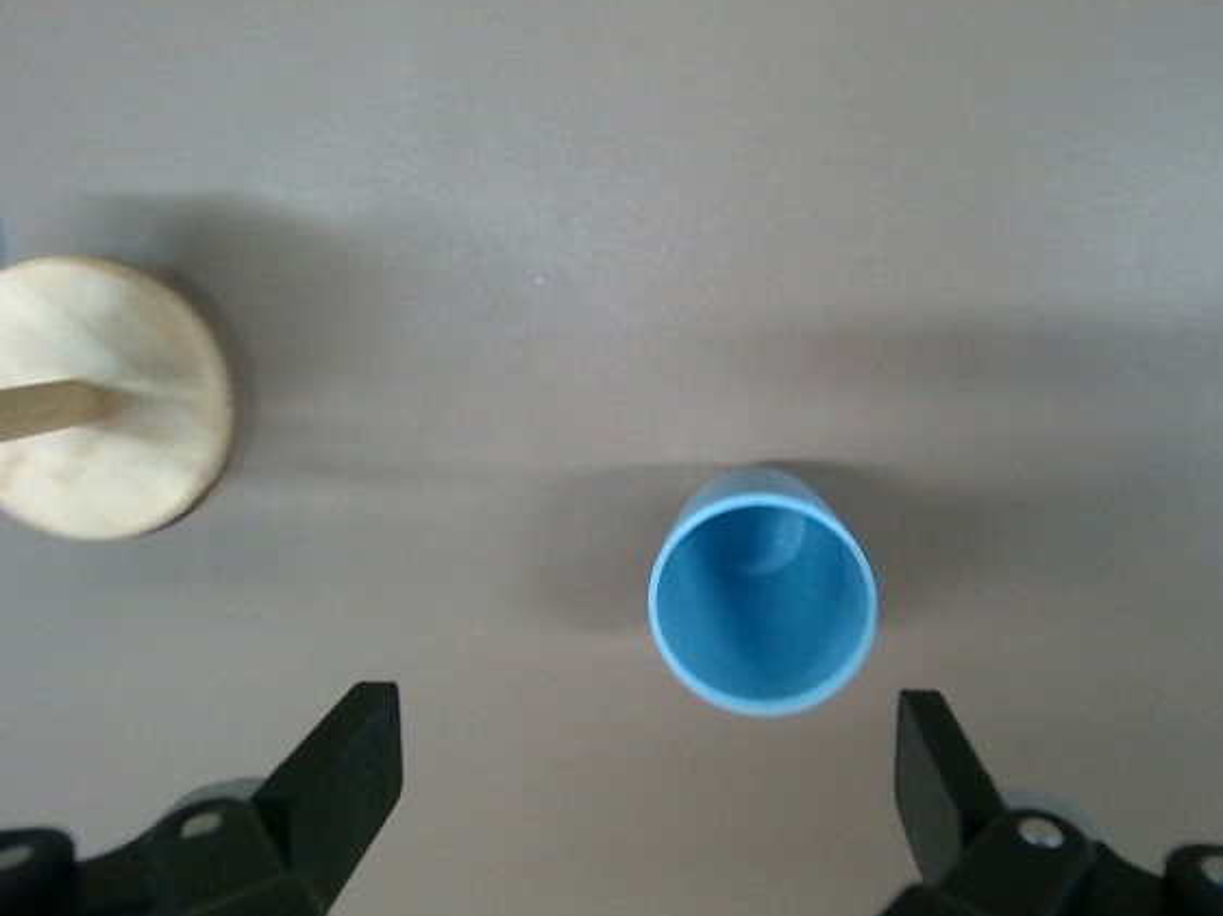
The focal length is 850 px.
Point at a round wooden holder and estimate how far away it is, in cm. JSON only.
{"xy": [114, 370], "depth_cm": 37.5}
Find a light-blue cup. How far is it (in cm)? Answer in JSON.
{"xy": [762, 588], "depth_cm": 38.0}
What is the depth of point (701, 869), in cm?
42.3
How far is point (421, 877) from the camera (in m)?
0.428
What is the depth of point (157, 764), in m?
0.422
